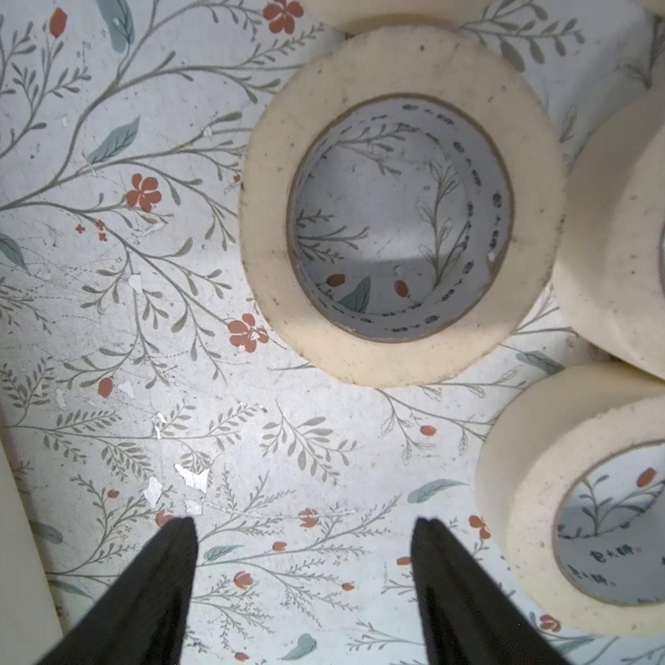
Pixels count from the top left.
Operator: Looking down the gripper's axis, how far ahead of the tips is the cream-beige masking-tape roll seen at x=635, y=488? Roughly is fine.
Robot: 0.08 m
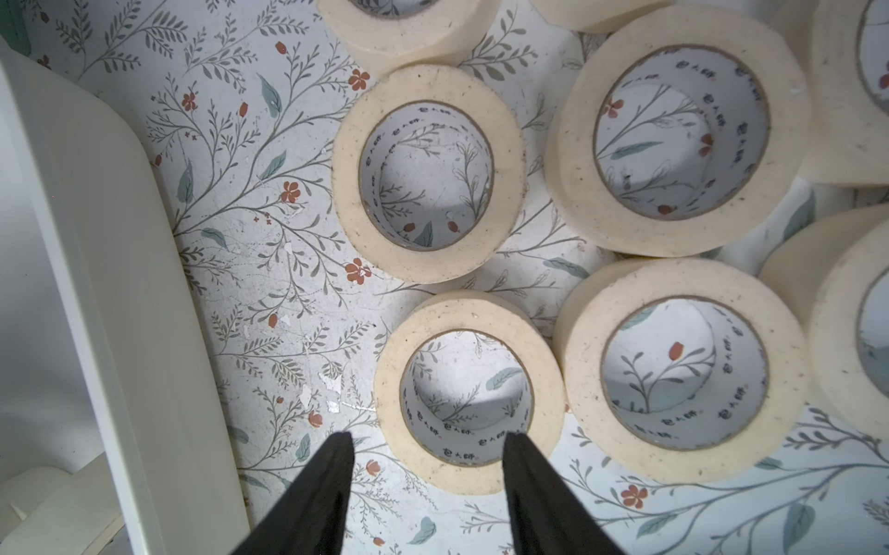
Operator: Looking down the gripper's axis, how far ahead of the tips is the cream-beige masking-tape roll seen at x=467, y=382? Roughly is fine.
Robot: 0.11 m
